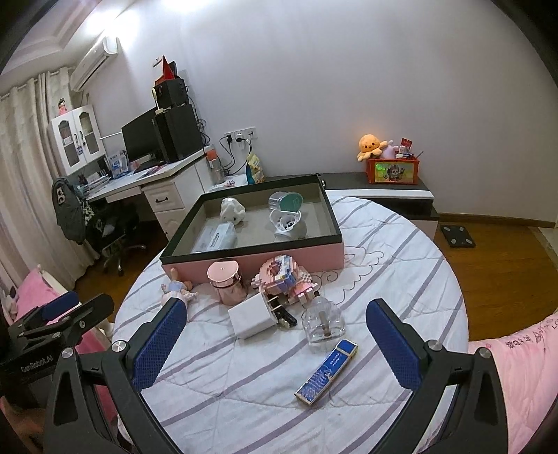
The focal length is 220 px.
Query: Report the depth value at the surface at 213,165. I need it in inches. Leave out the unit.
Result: 57.5
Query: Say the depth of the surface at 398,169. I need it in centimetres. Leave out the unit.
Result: 108.0
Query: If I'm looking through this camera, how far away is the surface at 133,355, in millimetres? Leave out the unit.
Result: 59
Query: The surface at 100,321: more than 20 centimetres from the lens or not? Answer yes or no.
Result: no
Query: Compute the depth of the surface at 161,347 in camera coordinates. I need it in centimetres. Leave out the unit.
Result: 7.7
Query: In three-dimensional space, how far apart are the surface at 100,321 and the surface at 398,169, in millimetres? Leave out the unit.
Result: 1382
